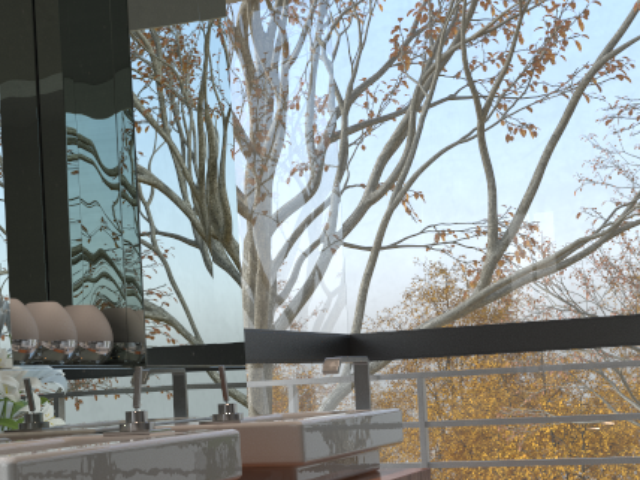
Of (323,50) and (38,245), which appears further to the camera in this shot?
(323,50)

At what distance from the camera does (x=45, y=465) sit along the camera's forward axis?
1638 millimetres

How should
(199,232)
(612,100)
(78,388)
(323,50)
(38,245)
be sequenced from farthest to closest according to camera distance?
(323,50), (612,100), (199,232), (38,245), (78,388)

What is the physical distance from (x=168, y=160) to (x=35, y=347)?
705 millimetres

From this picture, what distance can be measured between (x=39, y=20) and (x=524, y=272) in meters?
13.9

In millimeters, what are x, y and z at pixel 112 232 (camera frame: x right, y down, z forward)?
(-451, -18, 2875)

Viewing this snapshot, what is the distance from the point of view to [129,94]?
9.47 feet

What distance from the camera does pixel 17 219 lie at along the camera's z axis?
282 centimetres

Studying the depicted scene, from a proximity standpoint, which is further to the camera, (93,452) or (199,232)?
(199,232)

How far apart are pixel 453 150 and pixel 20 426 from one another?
4516 millimetres

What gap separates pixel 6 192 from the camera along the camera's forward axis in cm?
279

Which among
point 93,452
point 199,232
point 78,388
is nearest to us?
point 93,452

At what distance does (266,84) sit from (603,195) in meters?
9.75

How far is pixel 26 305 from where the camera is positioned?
2.62 meters

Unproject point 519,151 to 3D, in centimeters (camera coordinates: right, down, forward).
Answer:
(93, -41, 652)

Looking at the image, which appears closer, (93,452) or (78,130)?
(93,452)

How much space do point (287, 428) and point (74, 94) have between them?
0.91 meters

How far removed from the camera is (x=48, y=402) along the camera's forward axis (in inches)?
96.3

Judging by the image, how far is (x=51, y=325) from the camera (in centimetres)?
258

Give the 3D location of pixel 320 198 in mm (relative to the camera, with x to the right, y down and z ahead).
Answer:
(-2, -191, 6216)

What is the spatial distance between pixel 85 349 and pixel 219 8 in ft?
3.71

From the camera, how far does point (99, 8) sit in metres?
2.93

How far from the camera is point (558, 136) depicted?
1616 cm
